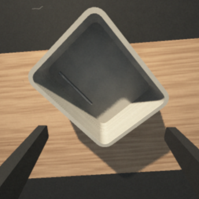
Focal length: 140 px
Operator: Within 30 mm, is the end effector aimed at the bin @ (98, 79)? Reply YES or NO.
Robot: YES.
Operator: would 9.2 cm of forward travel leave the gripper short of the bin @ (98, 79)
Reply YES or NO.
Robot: YES.
